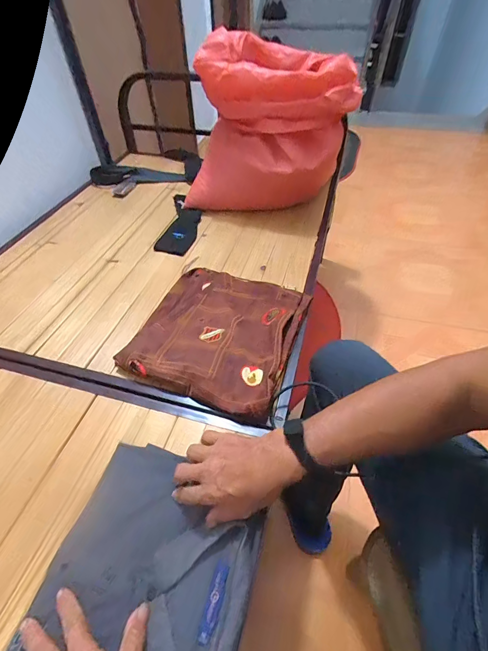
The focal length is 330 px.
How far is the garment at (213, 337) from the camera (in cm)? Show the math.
Endpoints: (115, 354), (270, 410)
True span ≈ 31.5 cm
Apparent span = √((270 - 115)² + (410 - 354)²) = 165 px
Distance = focal length · true span / apparent span = 330 · 31.5 / 165 = 63.0 cm
